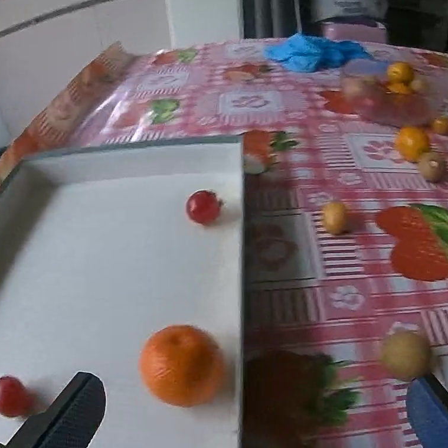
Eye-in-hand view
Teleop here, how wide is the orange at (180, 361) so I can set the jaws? 0.034 m
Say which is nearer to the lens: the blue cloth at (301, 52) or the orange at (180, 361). the orange
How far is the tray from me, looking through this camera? 0.212 m
